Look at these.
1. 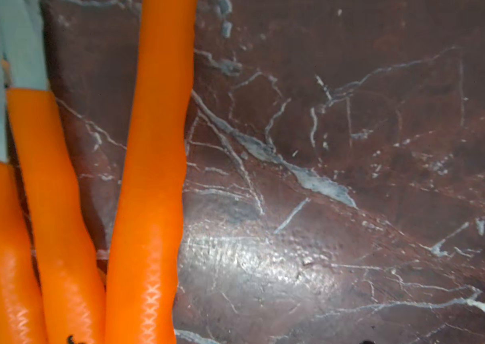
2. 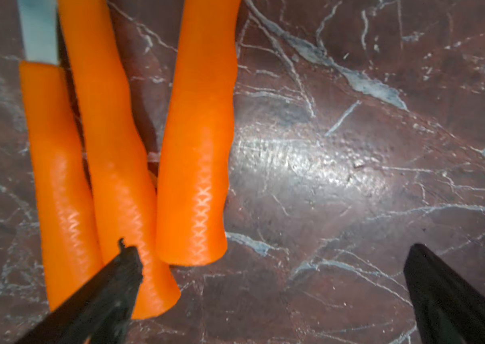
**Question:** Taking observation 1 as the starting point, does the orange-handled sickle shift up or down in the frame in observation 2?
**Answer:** up

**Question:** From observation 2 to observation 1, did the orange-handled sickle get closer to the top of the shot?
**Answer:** no

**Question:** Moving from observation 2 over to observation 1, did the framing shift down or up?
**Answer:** up

